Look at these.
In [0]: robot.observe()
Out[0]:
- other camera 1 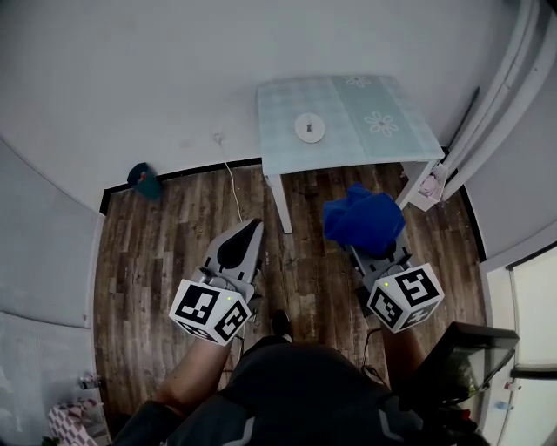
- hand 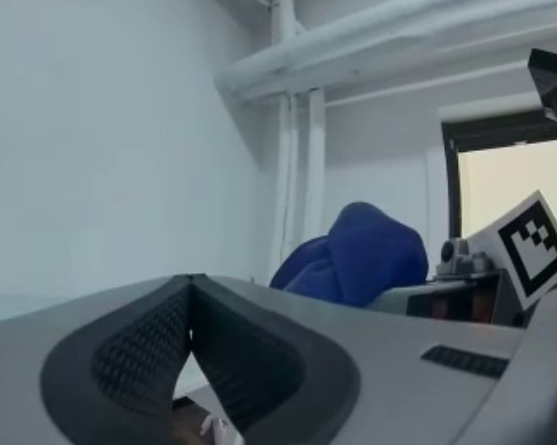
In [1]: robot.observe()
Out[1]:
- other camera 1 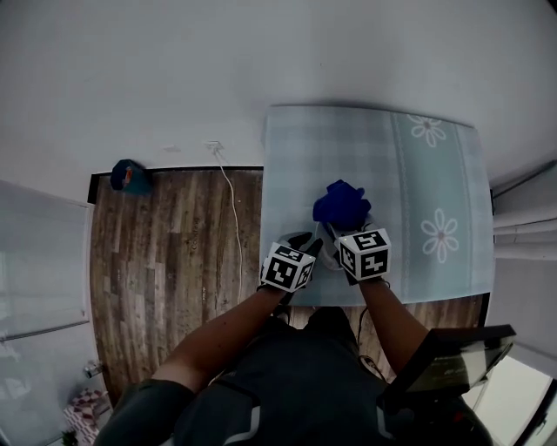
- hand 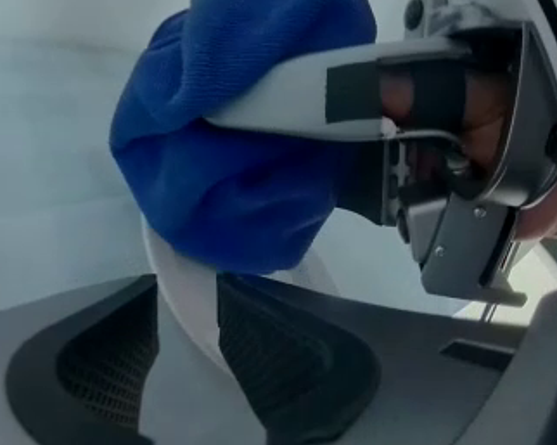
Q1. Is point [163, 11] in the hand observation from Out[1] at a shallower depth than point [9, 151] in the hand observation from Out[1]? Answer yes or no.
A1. no

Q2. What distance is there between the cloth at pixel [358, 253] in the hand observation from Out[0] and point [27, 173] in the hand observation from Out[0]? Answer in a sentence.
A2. distance from the cloth at pixel [358, 253] in the hand observation from Out[0] to point [27, 173] in the hand observation from Out[0] is roughly 104.5 cm

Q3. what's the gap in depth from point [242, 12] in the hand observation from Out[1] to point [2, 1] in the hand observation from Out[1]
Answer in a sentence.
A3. With point [242, 12] in the hand observation from Out[1] set to zero depth, point [2, 1] in the hand observation from Out[1] sits at 4.7 cm.

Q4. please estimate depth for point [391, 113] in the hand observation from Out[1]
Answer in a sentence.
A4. The scene depth at point [391, 113] in the hand observation from Out[1] is 11.4 cm.

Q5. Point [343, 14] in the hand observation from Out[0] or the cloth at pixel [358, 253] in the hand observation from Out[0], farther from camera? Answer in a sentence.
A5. Comparing the cloth at pixel [358, 253] in the hand observation from Out[0] and point [343, 14] in the hand observation from Out[0], the more distant object is point [343, 14] in the hand observation from Out[0].

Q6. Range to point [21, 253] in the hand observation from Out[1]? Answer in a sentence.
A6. Along the camera's viewing axis, point [21, 253] in the hand observation from Out[1] is 10.4 cm out.

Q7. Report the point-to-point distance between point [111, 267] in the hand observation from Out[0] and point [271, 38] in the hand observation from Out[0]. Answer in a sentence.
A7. The Euclidean distance from point [111, 267] in the hand observation from Out[0] to point [271, 38] in the hand observation from Out[0] measures 184.8 cm.

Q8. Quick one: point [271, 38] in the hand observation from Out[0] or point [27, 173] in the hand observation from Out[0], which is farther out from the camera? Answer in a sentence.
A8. Comparing point [271, 38] in the hand observation from Out[0] and point [27, 173] in the hand observation from Out[0], the more distant object is point [271, 38] in the hand observation from Out[0].

